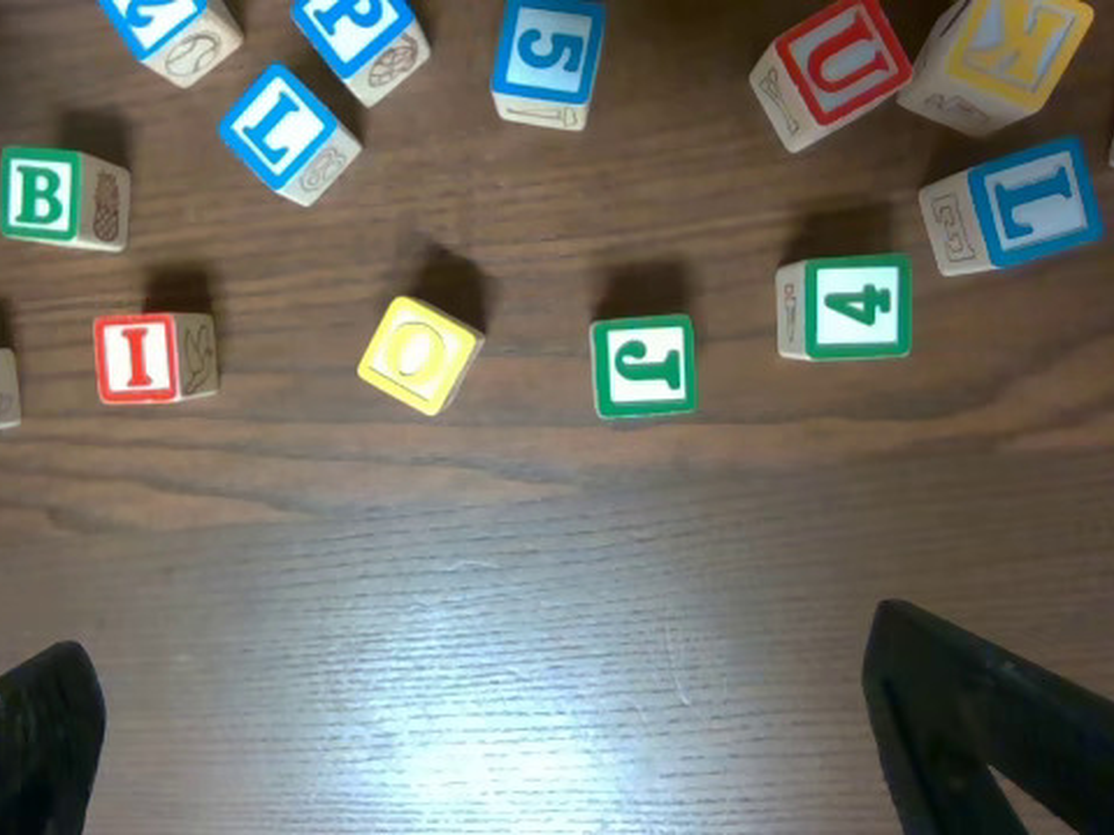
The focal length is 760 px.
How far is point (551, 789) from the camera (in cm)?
28.1
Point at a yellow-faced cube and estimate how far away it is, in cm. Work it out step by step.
Position in the image: (423, 349)
Endpoints: (377, 332), (461, 378)
Span in pixels = √((461 − 377)² + (378 − 332)²) = 96 px
Actual span ≈ 3.1 cm
Depth = focal length × actual span ÷ span in pixels = 760 × 3.1 ÷ 96 = 24.5 cm
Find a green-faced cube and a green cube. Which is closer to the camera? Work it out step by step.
Green-faced cube: at (841, 293), depth ≈ 22.2 cm
Green cube: at (61, 193), depth ≈ 25.1 cm
Depths: 22.2 < 25.1
Closer: green-faced cube
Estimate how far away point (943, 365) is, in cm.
24.9
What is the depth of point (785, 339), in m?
0.245
